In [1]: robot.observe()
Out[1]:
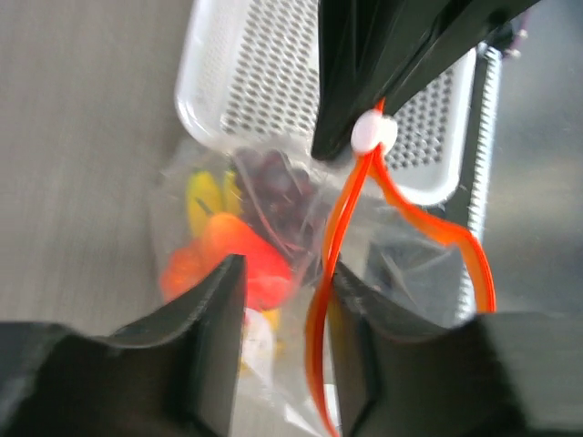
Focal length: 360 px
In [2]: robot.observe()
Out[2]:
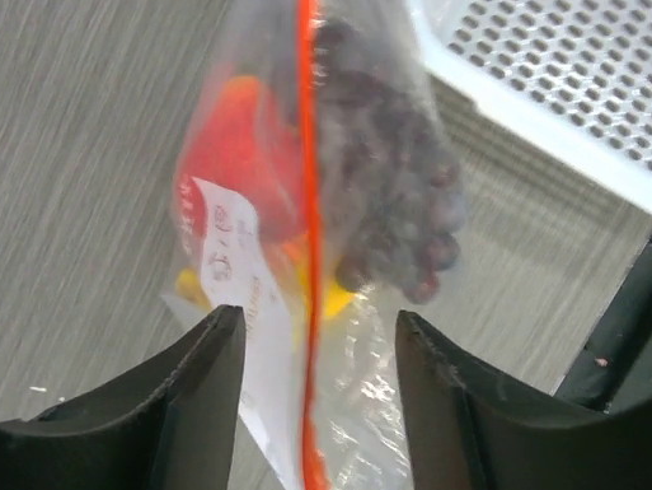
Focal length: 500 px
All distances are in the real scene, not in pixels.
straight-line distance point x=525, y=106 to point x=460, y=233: 12.5 centimeters
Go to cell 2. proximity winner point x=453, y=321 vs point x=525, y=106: point x=525, y=106
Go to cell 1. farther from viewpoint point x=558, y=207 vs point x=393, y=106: point x=558, y=207
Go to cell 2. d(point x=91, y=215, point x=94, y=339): 8.6 centimeters
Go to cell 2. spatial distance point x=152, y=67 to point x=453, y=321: 26.7 centimeters
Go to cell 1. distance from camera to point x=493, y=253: 49.3 centimeters
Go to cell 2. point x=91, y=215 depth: 33.8 centimeters
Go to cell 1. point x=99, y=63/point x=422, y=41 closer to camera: point x=422, y=41
